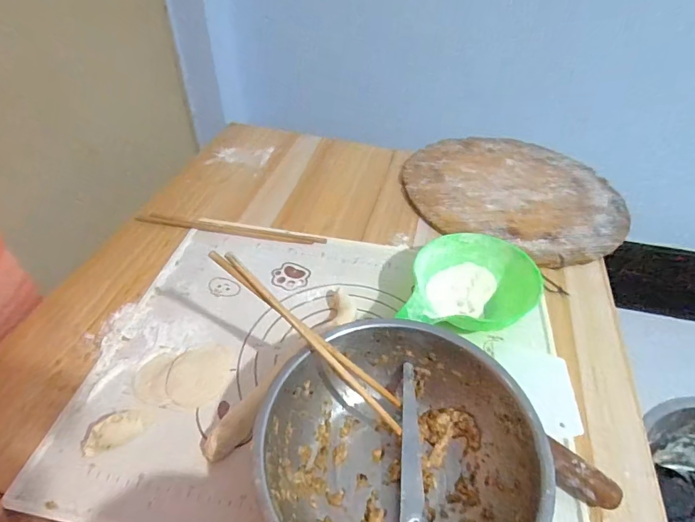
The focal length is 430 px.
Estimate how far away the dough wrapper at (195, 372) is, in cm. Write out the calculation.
Edges: (166, 375), (232, 375)
Actual size ~ 7.0 cm
Apparent size = 232 - 166 = 66 px
Distance from the camera = focal length * actual size / apparent size = 430 * 7.0 / 66 = 45.6 cm
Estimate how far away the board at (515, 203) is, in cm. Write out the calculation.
Edges: (406, 161), (627, 236)
Actual size ~ 40.2 cm
Apparent size = sqrt((627 - 406)**2 + (236 - 161)**2) = 233 px
Distance from the camera = focal length * actual size / apparent size = 430 * 40.2 / 233 = 74.2 cm
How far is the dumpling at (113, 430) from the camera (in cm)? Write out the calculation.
Edges: (82, 445), (145, 421)
Actual size ~ 6.4 cm
Apparent size = sqrt((145 - 82)**2 + (445 - 421)**2) = 67 px
Distance from the camera = focal length * actual size / apparent size = 430 * 6.4 / 67 = 41.1 cm
